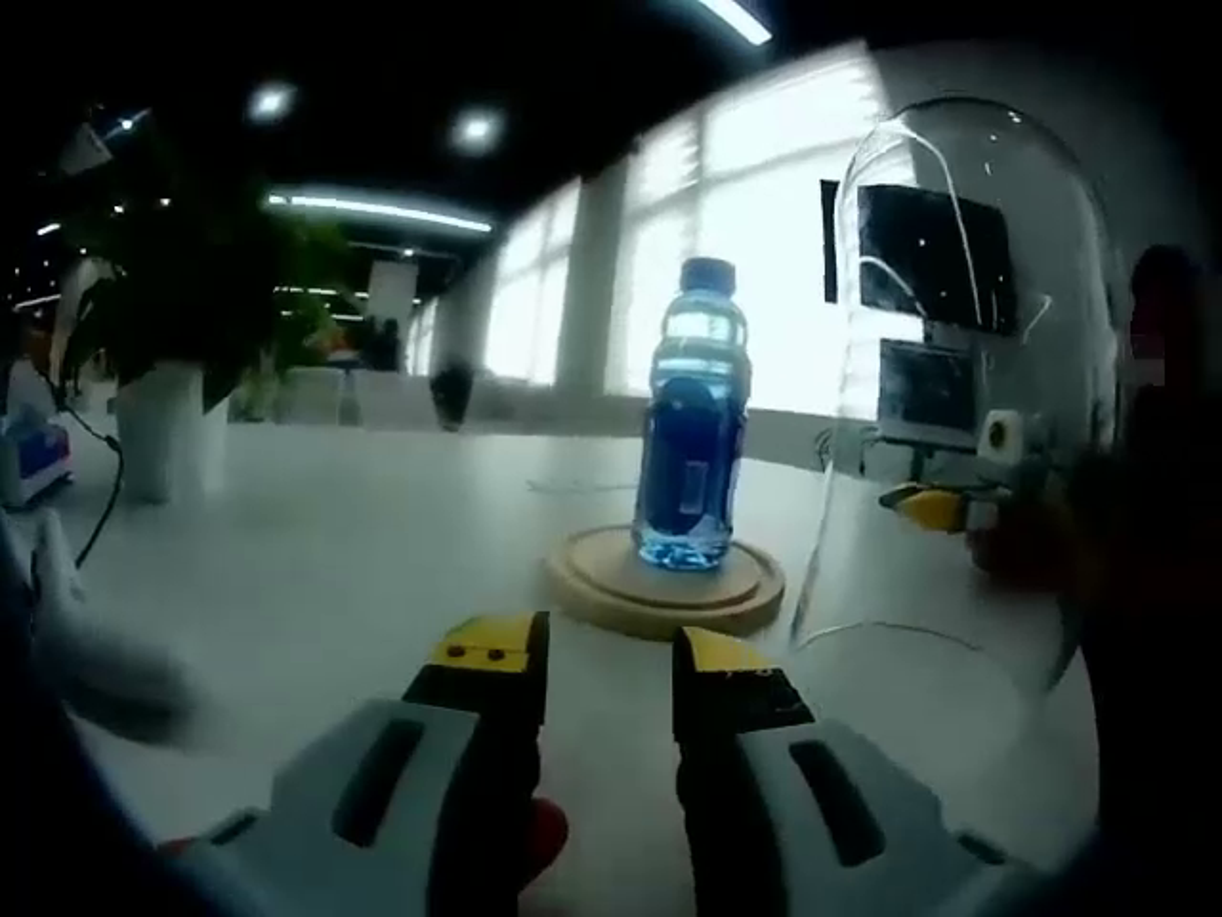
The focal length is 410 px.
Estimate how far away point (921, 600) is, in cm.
24.5
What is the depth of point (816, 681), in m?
0.16
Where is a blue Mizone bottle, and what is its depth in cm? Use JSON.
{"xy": [701, 367], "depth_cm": 24.3}
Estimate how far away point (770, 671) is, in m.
0.08
